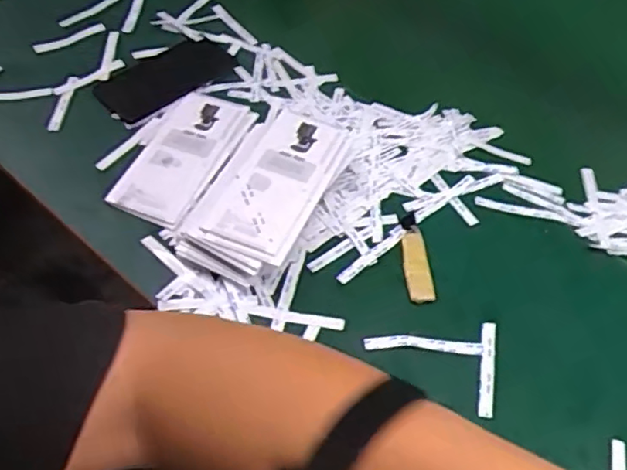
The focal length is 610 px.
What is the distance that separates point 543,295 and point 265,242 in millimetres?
262

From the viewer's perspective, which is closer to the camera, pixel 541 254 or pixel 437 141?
pixel 541 254

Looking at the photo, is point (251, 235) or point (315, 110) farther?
point (315, 110)

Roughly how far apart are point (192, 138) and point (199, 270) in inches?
6.83

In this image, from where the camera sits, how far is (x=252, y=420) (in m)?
0.268

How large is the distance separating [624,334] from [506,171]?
21.1 centimetres

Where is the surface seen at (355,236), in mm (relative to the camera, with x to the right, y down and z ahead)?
(41, 1, 606)

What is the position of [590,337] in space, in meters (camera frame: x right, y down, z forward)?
(0.256, 0.095, 0.565)

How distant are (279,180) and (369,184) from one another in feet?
0.364

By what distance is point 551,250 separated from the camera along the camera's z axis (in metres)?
0.590

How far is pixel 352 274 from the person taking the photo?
0.585 meters

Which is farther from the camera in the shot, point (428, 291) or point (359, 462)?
point (428, 291)

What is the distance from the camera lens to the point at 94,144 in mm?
646

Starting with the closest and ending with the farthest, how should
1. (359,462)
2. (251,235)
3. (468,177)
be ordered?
(359,462), (251,235), (468,177)

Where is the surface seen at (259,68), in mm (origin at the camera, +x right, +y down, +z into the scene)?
(-66, -202, 740)

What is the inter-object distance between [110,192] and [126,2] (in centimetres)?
30.1

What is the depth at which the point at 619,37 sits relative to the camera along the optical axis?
53.72 inches

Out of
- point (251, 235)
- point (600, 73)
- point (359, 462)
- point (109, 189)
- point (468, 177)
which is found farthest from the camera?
point (600, 73)

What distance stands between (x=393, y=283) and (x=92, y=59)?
448mm

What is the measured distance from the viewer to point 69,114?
2.186ft

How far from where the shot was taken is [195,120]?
671 millimetres

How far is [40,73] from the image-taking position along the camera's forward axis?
0.716m

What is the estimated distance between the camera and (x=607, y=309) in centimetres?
56.4
